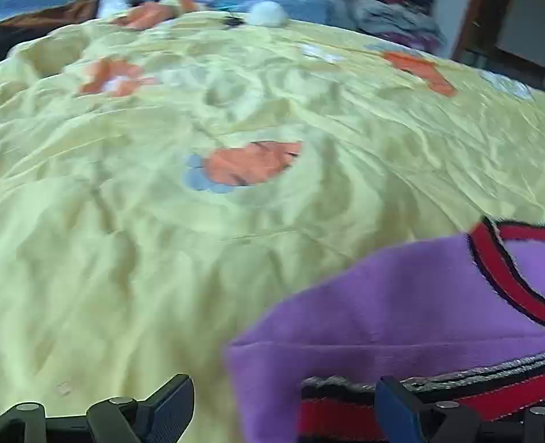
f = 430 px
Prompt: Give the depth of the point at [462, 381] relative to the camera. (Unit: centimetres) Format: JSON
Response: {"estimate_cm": 18.2}

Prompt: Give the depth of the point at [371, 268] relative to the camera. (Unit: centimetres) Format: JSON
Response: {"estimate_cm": 22.8}

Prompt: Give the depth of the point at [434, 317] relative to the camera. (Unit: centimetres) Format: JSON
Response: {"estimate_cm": 21.3}

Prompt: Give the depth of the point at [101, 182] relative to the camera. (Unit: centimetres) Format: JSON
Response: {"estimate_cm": 26.6}

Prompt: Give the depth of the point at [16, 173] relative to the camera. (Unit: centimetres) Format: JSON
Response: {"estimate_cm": 26.1}

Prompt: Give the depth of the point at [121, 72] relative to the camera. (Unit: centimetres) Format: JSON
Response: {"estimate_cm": 40.4}

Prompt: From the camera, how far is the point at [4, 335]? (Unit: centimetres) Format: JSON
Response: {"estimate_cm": 17.4}

